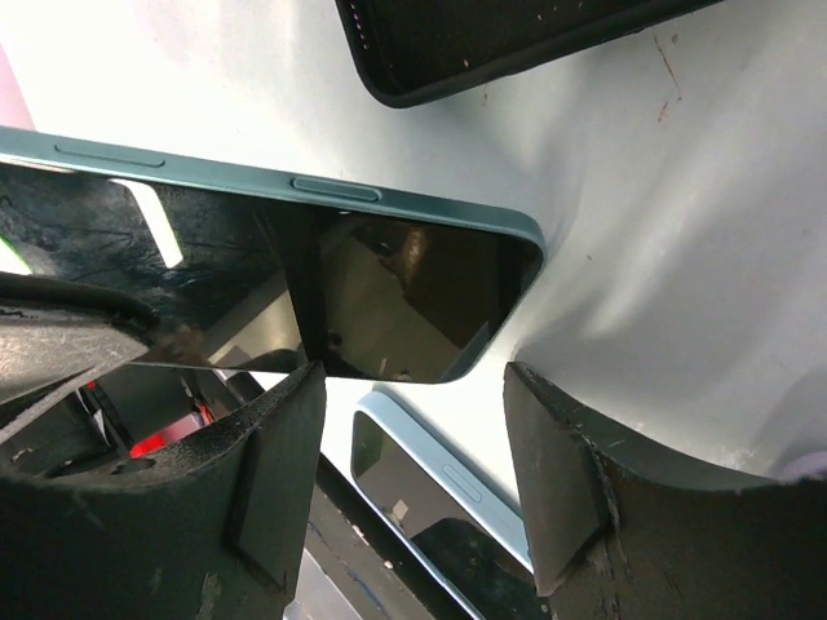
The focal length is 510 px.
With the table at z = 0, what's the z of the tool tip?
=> The tips are 2.1 centimetres up.
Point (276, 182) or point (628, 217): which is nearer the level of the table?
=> Point (628, 217) is lower.
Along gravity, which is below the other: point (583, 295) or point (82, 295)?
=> It's point (583, 295).
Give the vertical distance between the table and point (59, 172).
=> It's 8.2 centimetres up.
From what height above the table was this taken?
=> The camera is at 10.2 centimetres.
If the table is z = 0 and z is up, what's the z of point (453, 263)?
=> Its height is 2.2 centimetres.
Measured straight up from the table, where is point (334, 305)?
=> Its height is 4.0 centimetres.
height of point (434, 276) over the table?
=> It's 2.4 centimetres up.
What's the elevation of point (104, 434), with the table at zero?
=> Its height is 8.1 centimetres.
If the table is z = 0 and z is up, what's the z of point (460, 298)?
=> Its height is 1.7 centimetres.
